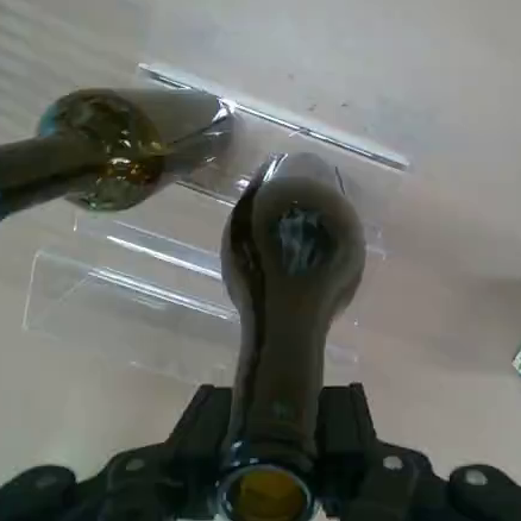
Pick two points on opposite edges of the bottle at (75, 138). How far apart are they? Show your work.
Actual size ≈ 6.2 cm
Endpoints: (70, 94), (85, 206)
Size in the image = √((85 - 70)² + (206 - 94)²) = 113 px
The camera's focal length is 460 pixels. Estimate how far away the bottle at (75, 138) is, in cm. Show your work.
Depth = focal length × actual size / size in the image = 460 × 6.2 / 113 = 25.2 cm
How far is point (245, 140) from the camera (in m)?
0.491
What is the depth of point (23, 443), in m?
0.623
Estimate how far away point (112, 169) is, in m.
0.247
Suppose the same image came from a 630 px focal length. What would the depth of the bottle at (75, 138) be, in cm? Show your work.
Depth = focal length × actual size / size in the image = 630 × 6.2 / 113 = 34.6 cm
